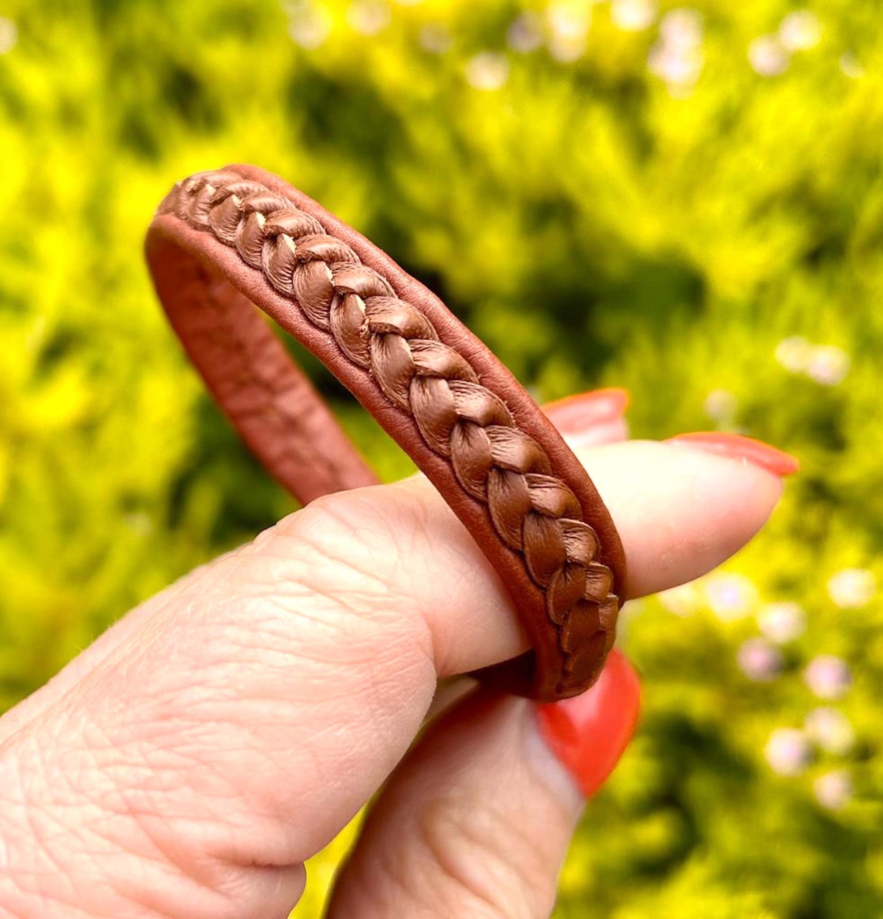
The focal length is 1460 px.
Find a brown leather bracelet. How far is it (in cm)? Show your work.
Position in the image: (400, 390)
Opposite edges: (172, 191), (613, 621)
Size in pixels = √((613 − 172)² + (621 − 191)²) = 616 px
Physical size ≈ 6.0 cm
Depth = focal length × physical size ÷ size in pixels = 1460 × 6.0 ÷ 616 = 14.2 cm
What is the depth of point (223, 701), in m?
0.132
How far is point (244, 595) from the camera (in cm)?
13.6
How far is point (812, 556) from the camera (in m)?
0.204
